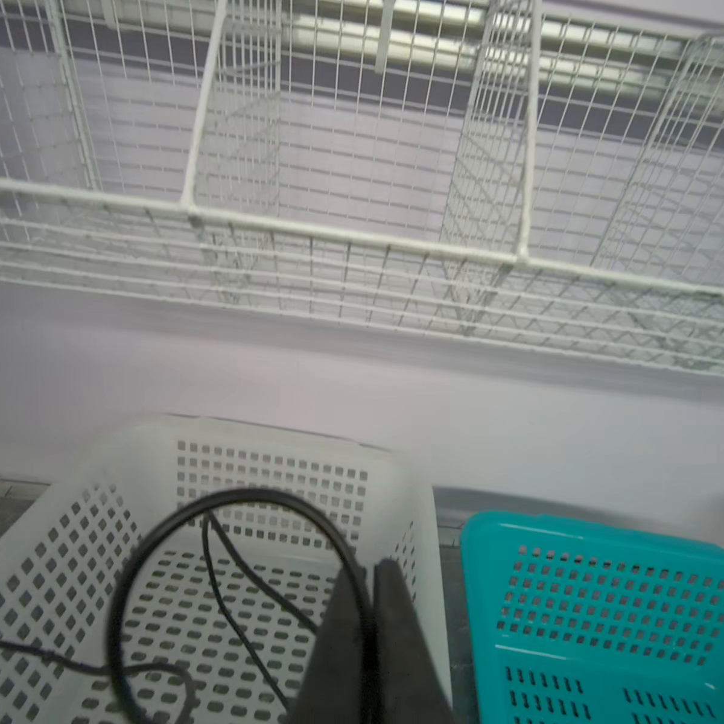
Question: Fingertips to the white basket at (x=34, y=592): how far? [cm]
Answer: 26.7

